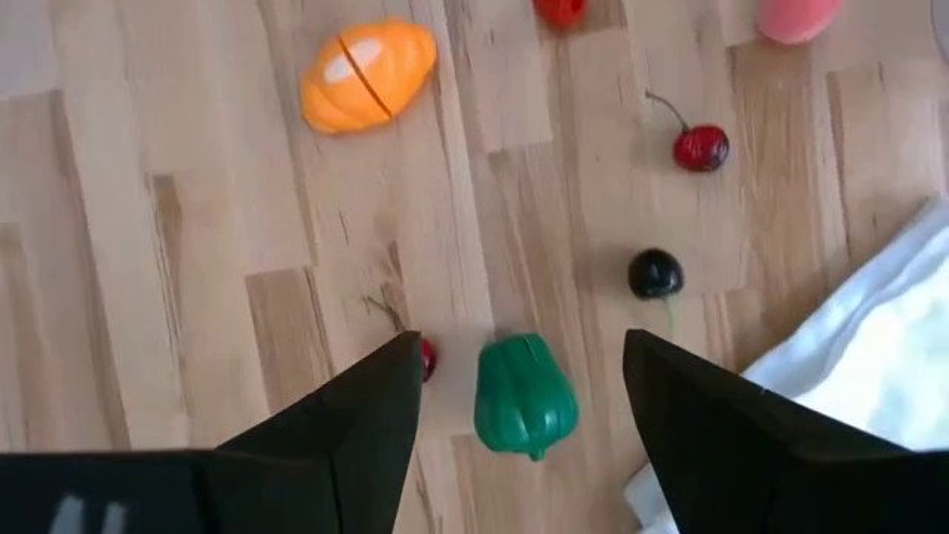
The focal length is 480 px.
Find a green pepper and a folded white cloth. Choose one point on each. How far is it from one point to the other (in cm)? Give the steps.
Green pepper: pixel (527, 392), depth: about 21.0 cm
Folded white cloth: pixel (875, 373), depth: about 22.2 cm
Offset across the image: about 16.4 cm
Depth offset = 22.2 - 21.0 = 1.2 cm
Total distance = sqrt(offset across the image^2 + depth offset^2) = sqrt(16.4^2 + 1.2^2) = 16.4 cm
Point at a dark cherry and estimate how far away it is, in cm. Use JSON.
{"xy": [653, 275], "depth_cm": 22.4}
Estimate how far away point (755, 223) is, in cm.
23.6
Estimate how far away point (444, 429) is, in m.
0.259
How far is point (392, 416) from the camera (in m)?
0.081
